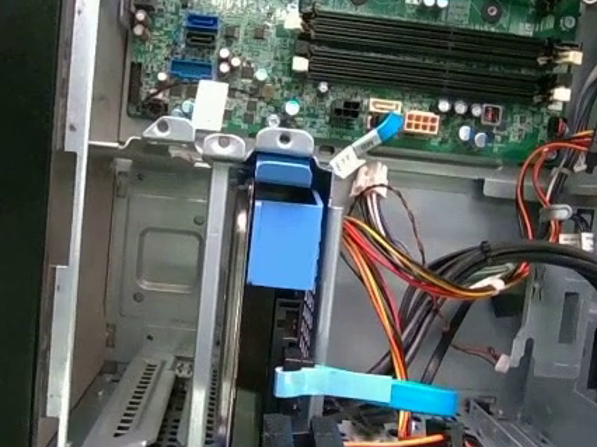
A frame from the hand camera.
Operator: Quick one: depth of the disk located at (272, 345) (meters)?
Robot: 0.18m
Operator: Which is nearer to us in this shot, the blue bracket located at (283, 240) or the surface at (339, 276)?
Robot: The blue bracket located at (283, 240)
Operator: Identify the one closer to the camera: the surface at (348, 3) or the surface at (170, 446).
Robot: The surface at (170, 446)
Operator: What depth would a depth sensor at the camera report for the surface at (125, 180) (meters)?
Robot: 0.32m
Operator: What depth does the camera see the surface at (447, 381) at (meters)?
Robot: 0.35m
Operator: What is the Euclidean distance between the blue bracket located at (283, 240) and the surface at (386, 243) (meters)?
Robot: 0.12m
